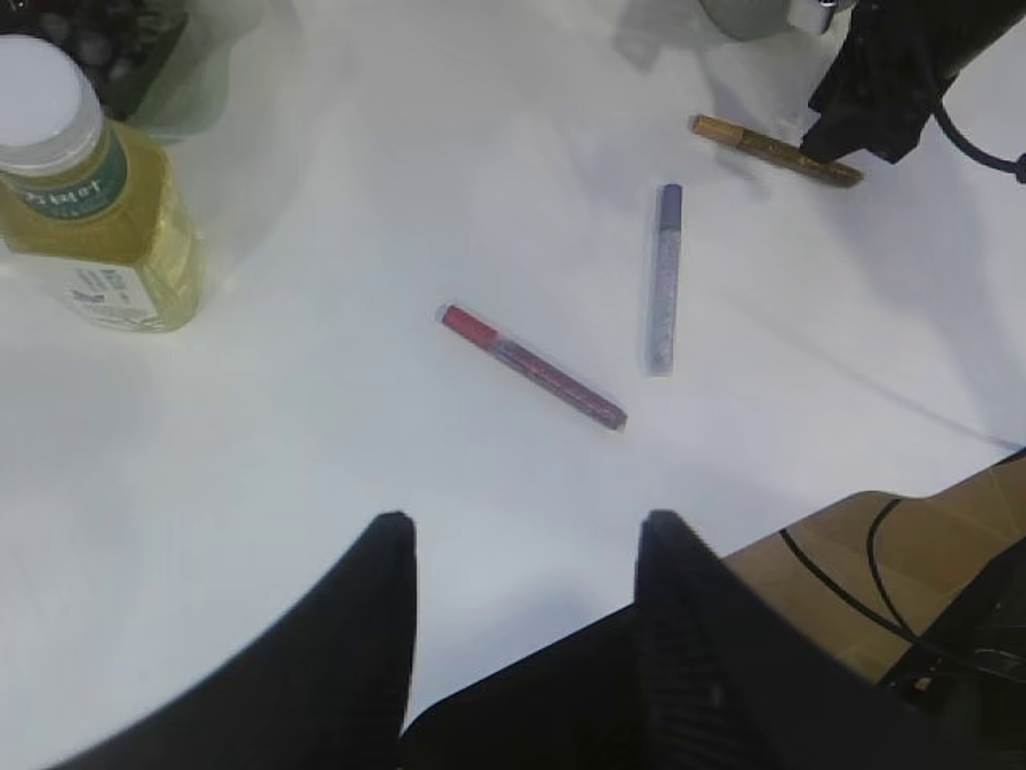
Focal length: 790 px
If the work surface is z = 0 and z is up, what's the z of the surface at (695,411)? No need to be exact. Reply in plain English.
Relative to the work surface, the height of the surface at (695,411) is 0 cm.
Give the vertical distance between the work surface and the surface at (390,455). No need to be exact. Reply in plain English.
Relative to the work surface, the height of the surface at (390,455) is 0 cm.
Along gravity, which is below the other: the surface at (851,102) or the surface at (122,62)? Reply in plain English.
Of the surface at (851,102) and the surface at (122,62), the surface at (122,62) is lower.
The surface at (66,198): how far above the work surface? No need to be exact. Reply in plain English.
Relative to the work surface, the height of the surface at (66,198) is 17 cm.
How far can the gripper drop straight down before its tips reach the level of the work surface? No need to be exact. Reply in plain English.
To bring its tips level with the work surface, the hand must descend 34 cm.
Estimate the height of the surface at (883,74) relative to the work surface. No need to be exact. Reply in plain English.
Measured up from the work surface, the surface at (883,74) is at 13 cm.
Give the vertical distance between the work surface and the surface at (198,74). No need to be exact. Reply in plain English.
Relative to the work surface, the height of the surface at (198,74) is 4 cm.
